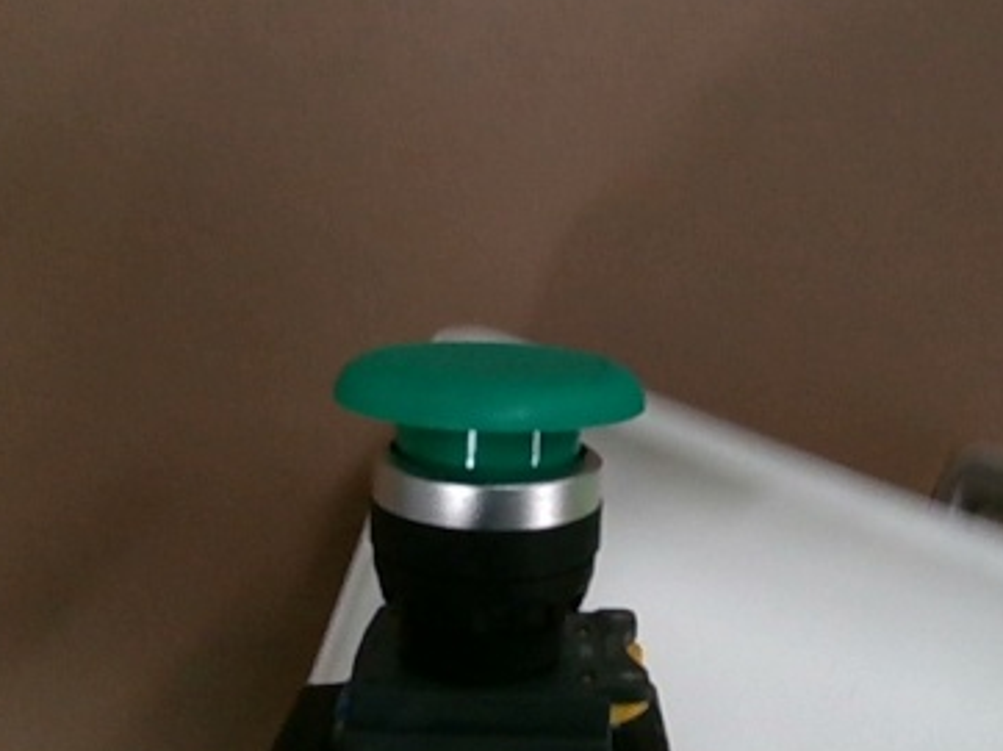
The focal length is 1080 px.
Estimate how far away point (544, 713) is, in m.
0.13
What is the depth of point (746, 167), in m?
0.32
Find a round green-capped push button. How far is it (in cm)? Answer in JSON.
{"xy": [480, 411], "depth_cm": 12.4}
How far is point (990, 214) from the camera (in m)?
0.33
